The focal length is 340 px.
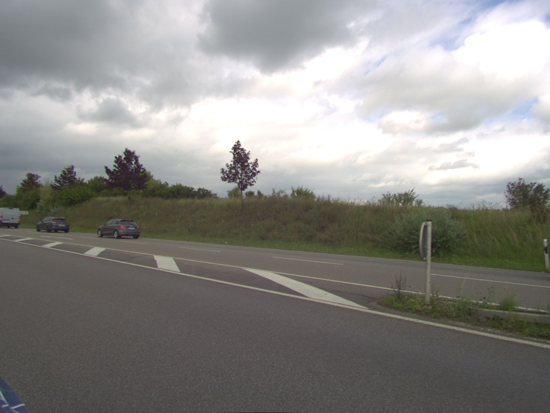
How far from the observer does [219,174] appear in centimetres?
2822

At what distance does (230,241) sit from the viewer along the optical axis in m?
24.9

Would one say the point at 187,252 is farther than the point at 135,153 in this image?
No

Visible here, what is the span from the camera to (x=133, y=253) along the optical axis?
44.0 ft

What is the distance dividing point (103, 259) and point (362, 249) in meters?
13.0

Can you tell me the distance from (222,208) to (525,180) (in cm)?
2198

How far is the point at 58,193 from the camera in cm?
5497

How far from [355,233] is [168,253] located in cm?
1094

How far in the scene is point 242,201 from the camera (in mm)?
32266

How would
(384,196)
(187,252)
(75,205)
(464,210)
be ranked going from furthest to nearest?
1. (75,205)
2. (384,196)
3. (464,210)
4. (187,252)

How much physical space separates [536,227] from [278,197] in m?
21.5

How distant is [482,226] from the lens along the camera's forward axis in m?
17.6

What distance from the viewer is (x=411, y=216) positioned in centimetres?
1717

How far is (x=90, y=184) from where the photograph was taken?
68533 millimetres

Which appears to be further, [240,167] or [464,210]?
[240,167]

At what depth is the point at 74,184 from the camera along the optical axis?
5521 cm

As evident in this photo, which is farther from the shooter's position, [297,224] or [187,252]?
[297,224]

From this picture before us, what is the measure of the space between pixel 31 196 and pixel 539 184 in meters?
74.7

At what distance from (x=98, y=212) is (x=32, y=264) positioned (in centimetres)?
3876

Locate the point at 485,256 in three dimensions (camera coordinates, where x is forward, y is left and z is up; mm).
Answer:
(15429, -9204, -2152)

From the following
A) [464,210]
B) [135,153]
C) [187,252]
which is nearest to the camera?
[187,252]

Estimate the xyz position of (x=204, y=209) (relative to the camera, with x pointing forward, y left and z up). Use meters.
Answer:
(32.44, 6.76, -0.28)

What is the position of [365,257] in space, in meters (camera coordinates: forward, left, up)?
(15.91, -4.14, -2.26)
